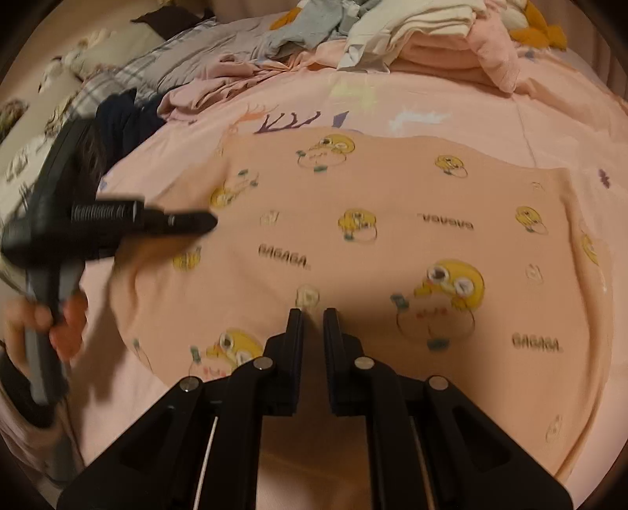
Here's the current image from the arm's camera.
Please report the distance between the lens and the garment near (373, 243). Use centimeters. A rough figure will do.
13 cm.
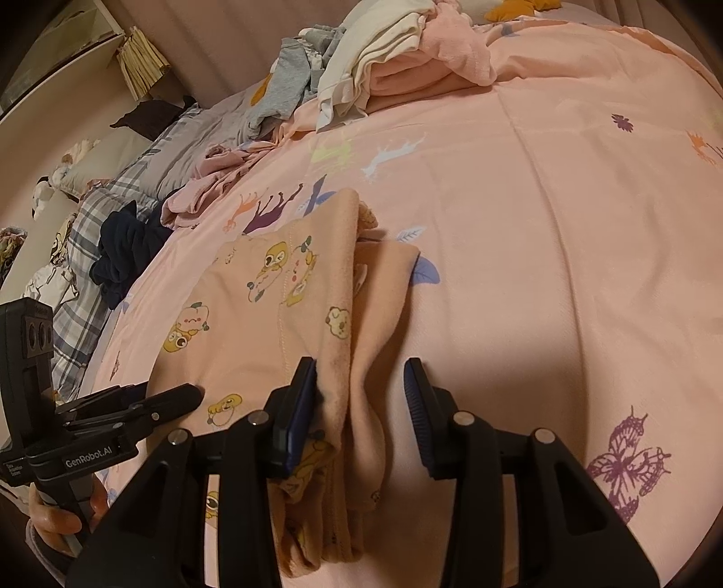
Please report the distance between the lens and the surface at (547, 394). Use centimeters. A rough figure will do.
9 cm.
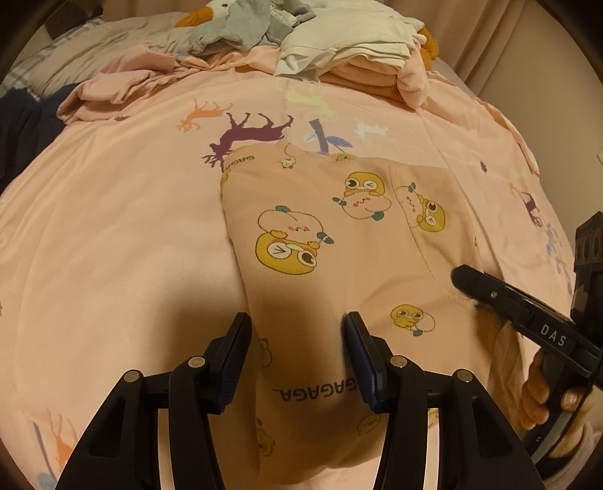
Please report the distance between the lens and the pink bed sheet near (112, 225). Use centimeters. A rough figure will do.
14 cm.
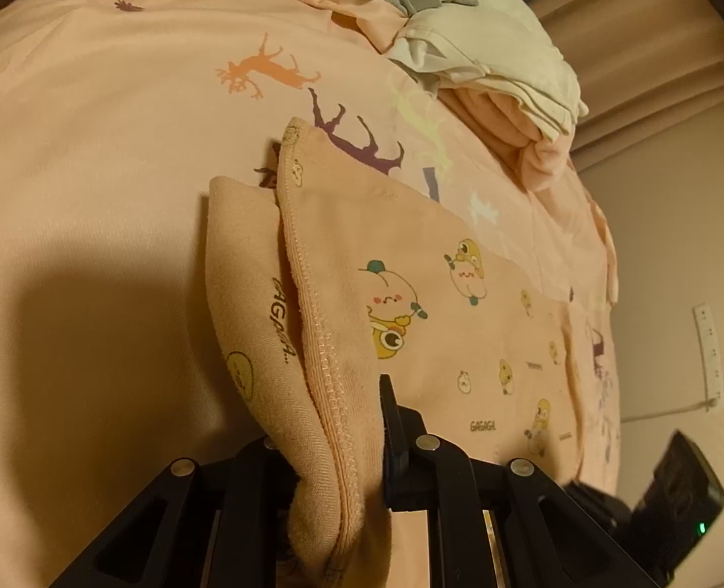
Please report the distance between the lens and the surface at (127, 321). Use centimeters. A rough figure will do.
8 cm.
